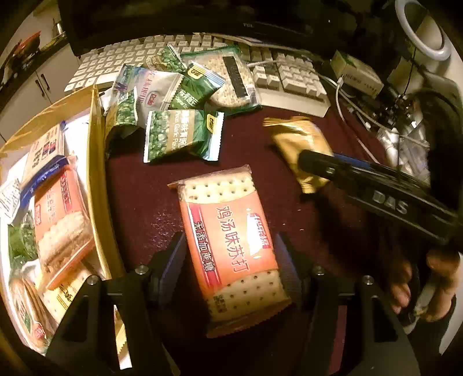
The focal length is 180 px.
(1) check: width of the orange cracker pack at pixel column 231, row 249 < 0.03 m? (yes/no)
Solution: no
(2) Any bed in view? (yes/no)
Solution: no
